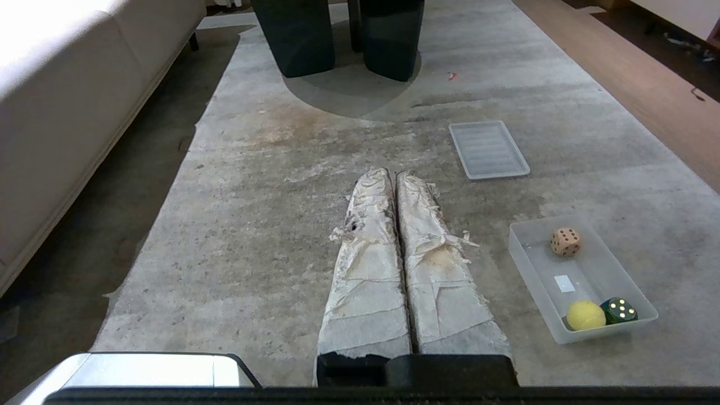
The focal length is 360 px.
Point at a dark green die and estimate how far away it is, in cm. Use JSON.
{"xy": [619, 310], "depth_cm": 69.2}
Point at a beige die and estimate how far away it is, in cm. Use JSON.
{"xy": [565, 241], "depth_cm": 81.7}
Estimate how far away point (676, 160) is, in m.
1.043
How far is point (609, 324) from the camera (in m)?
0.697
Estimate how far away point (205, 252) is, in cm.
94.2
